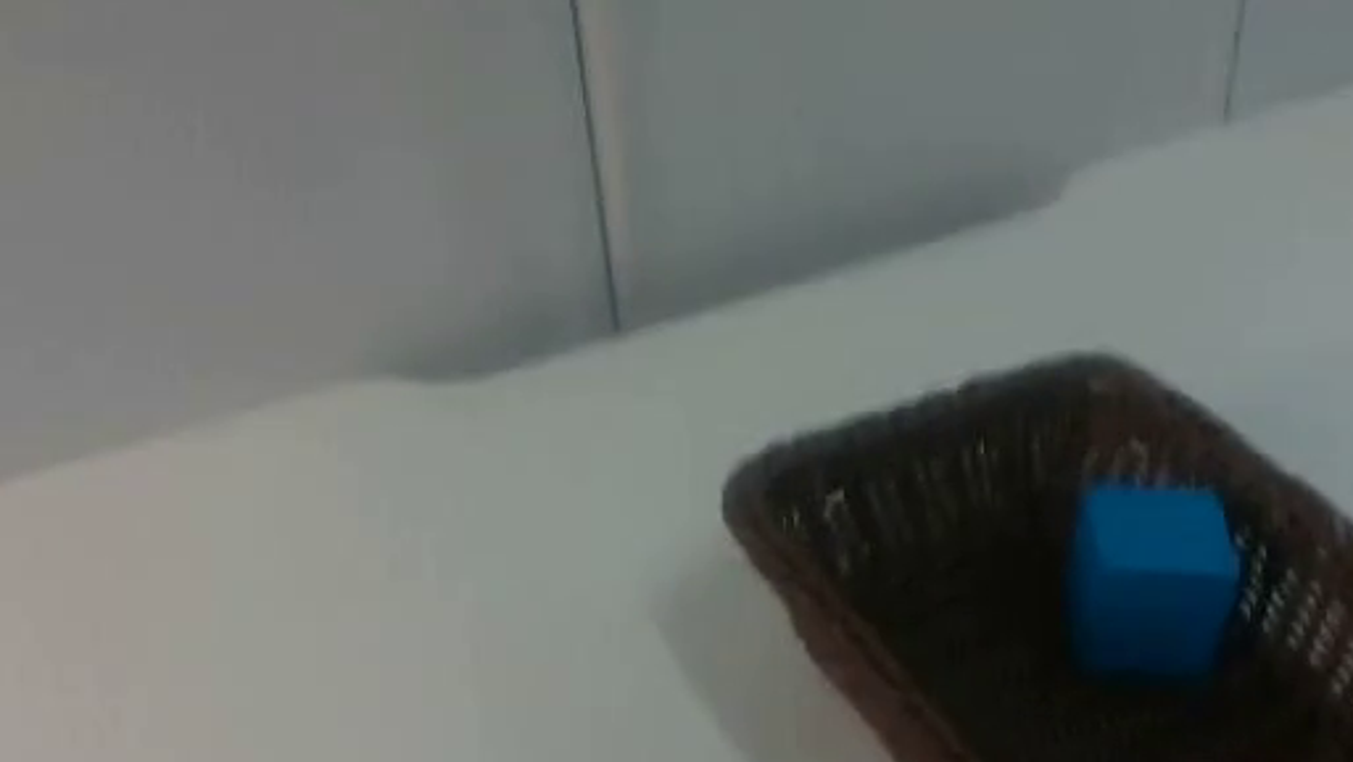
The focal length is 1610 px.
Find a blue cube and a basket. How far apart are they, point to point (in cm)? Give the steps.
Blue cube: at (1153, 576), depth ≈ 55.7 cm
Basket: at (895, 715), depth ≈ 50.2 cm
Gap across the image ≈ 10.1 cm
Depth gap = 55.7 − 50.2 = 5.5 cm
Distance = √(gap across the image² + depth gap²) = √(10.1² + 5.5²) = 11.5 cm
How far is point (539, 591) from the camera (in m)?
0.648
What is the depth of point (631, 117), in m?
0.752
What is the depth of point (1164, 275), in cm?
83.2
